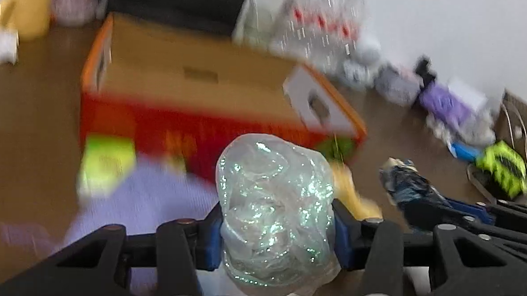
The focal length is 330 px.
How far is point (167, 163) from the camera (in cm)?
31.6
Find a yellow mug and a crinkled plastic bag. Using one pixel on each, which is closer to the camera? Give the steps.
Yellow mug: at (21, 10), depth ≈ 38.9 cm
Crinkled plastic bag: at (276, 187), depth ≈ 13.0 cm
Comparison: 13.0 < 38.9
Answer: crinkled plastic bag
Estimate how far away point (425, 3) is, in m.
0.812
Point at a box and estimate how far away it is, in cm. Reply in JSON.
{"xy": [180, 93], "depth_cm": 46.0}
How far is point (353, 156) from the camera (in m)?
0.500
